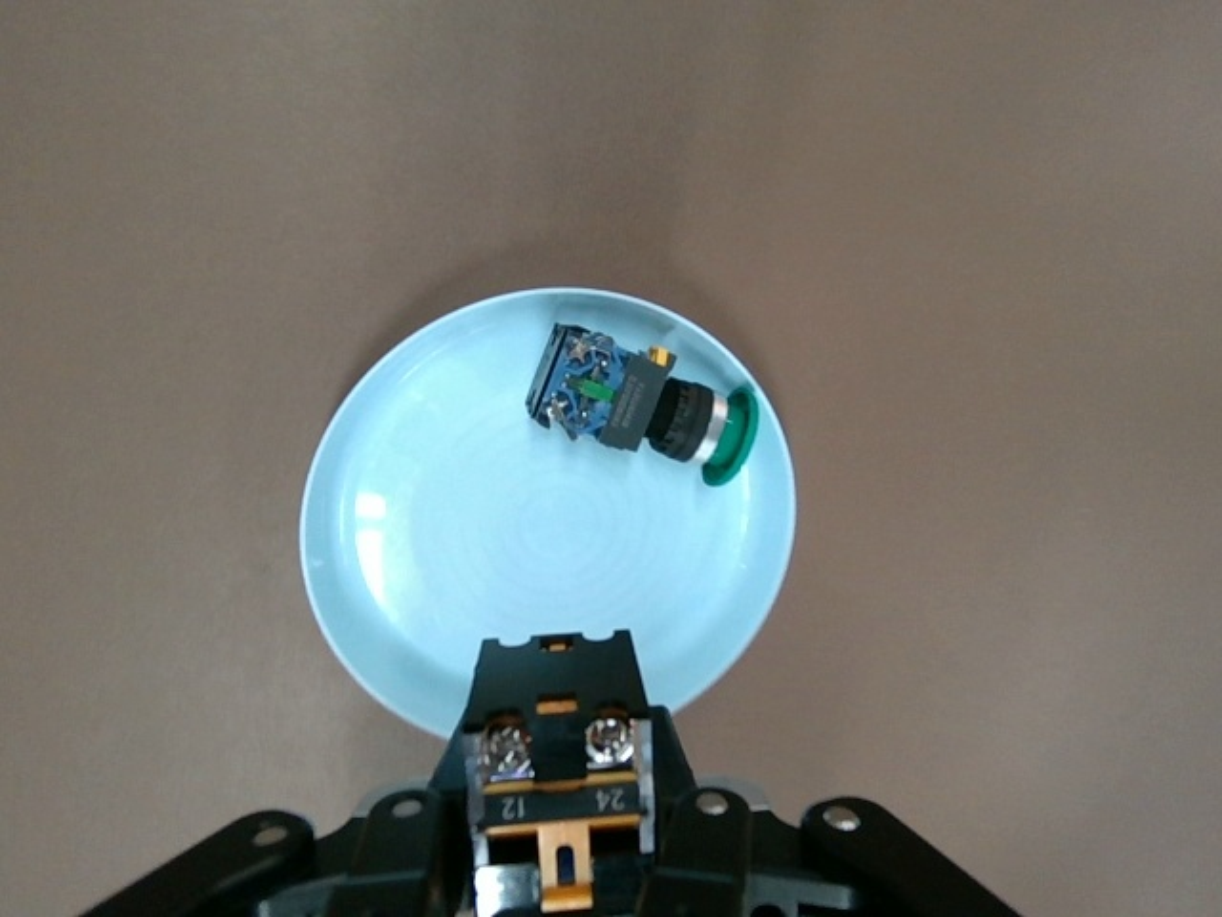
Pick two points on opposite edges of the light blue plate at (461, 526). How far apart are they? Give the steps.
Real size ≈ 18.2 cm
Edges: (301, 534), (794, 477)
Size in pixels = √((794 - 301)² + (534 - 477)²) = 496 px
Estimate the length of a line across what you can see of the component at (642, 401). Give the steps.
Real size ≈ 7.9 cm
Edges: (539, 367), (753, 438)
Size in pixels = √((753 - 539)² + (438 - 367)²) = 225 px
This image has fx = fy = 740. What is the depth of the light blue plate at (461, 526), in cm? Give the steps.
Distance = focal length · real size / size in pixels = 740 · 18.2 / 496 = 27.2 cm
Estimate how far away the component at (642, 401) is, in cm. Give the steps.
Distance = focal length · real size / size in pixels = 740 · 7.9 / 225 = 26.0 cm
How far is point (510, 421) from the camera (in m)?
0.27
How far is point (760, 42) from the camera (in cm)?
25.8
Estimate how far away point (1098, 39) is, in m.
0.28
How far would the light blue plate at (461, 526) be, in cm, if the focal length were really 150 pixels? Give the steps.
Distance = focal length · real size / size in pixels = 150 · 18.2 / 496 = 5.5 cm
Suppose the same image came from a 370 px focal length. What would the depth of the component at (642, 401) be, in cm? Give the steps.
Distance = focal length · real size / size in pixels = 370 · 7.9 / 225 = 13.0 cm
